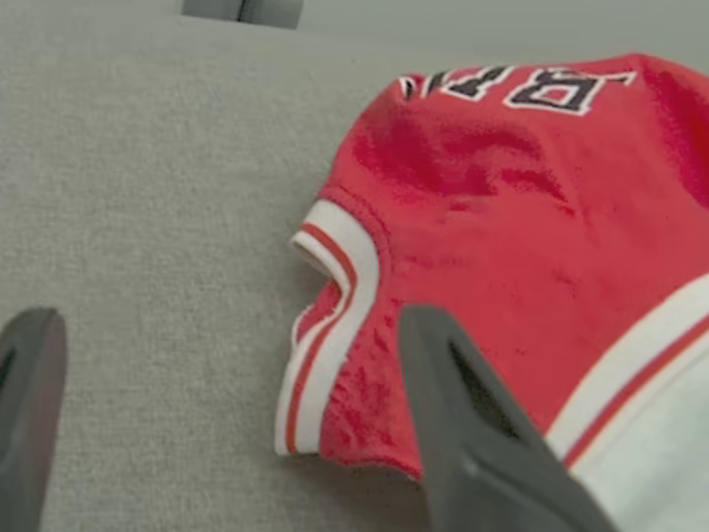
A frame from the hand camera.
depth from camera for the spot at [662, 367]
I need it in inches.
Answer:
9.1 inches
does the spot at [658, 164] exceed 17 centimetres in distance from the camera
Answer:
yes
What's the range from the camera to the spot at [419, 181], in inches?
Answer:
10.8 inches
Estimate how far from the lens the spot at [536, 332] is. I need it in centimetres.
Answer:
22.3 centimetres
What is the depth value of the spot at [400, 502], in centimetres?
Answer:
24.4 centimetres
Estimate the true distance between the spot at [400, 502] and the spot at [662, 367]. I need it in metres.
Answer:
0.081 metres
